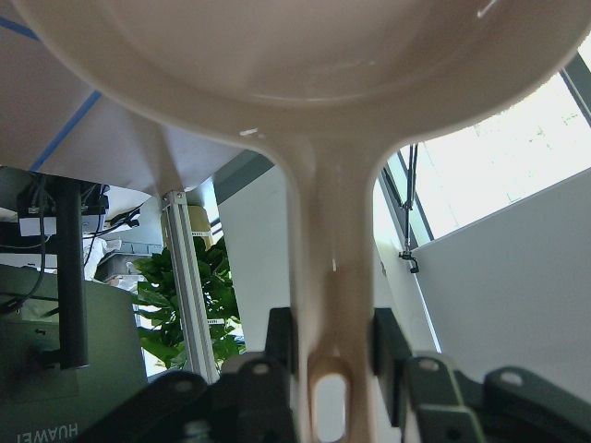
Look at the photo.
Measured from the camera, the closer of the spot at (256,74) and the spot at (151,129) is the spot at (256,74).
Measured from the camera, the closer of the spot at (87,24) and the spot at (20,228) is the spot at (87,24).
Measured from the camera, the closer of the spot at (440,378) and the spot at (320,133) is the spot at (440,378).
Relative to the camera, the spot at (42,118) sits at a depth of 0.50 m.
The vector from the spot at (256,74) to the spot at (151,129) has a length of 0.42 m.
